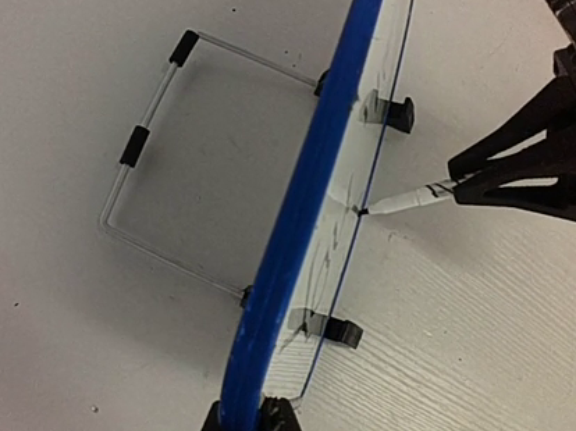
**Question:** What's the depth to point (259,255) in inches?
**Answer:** About 11.6 inches.

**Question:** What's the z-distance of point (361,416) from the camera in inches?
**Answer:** The camera is 10.9 inches from point (361,416).

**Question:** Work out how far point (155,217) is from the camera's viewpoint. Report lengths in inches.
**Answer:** The camera is 11.5 inches from point (155,217).

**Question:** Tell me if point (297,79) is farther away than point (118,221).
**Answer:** Yes.

